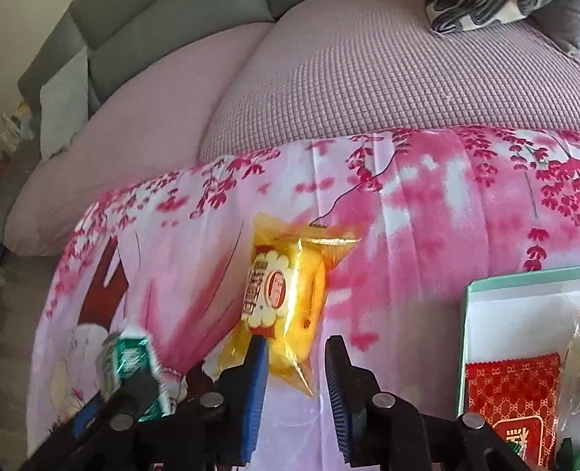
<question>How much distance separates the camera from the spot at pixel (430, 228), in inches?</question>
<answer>7.1 in</answer>
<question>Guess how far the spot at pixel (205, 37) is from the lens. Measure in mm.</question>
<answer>676 mm</answer>
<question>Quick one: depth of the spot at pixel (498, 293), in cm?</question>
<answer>13.3 cm</answer>
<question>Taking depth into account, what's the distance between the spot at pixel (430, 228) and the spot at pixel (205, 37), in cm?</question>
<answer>80.7 cm</answer>
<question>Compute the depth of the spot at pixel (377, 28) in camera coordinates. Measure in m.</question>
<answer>0.319 m</answer>
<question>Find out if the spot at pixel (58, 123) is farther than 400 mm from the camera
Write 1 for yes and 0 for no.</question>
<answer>1</answer>
